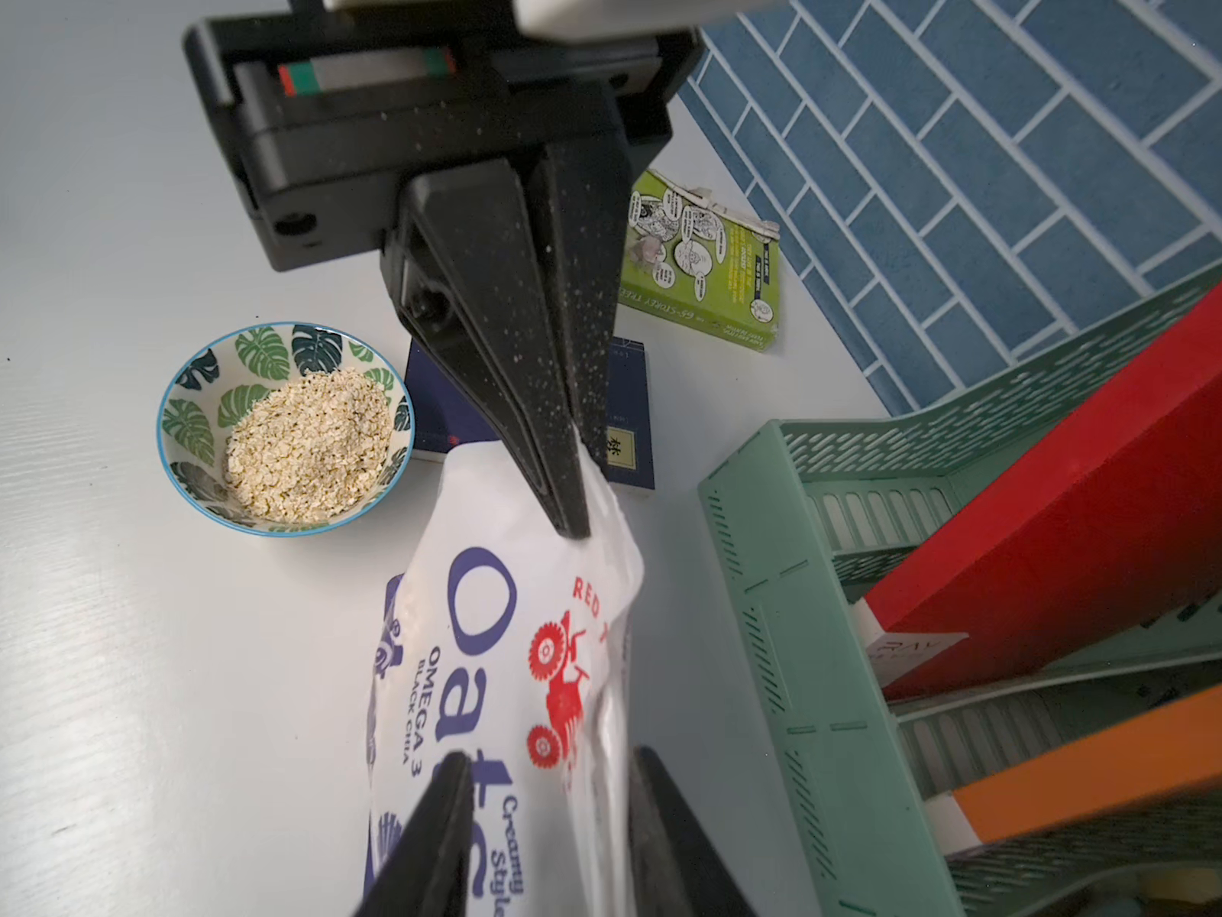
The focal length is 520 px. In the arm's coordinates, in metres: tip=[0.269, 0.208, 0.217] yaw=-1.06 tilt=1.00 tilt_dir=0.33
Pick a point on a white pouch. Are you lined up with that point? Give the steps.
White pouch: pixel (460, 660)
Where the gripper would land, going straight down: (531, 770)
Offset right in the picture ~ -0.011 m
Offset up in the picture ~ 0.023 m
Picture right, in the arm's axes = (cos(yaw), sin(yaw)) = (cos(-1.06), sin(-1.06)) = (0.489, -0.872)
Picture up, in the arm's axes = (-sin(yaw), cos(yaw)) = (0.872, 0.489)
Move = offset right * picture right + offset up * picture up = -0.011 * (0.489, -0.872) + 0.023 * (0.872, 0.489) = (0.015, 0.021) m
New position = tip + move = (0.269, 0.208) + (0.015, 0.021) = (0.284, 0.229) m
Length of the move = sqrt(0.015**2 + 0.021**2) = 0.026 m
Lined up (within 0.02 m)? 0.026 >= 0.02, so no
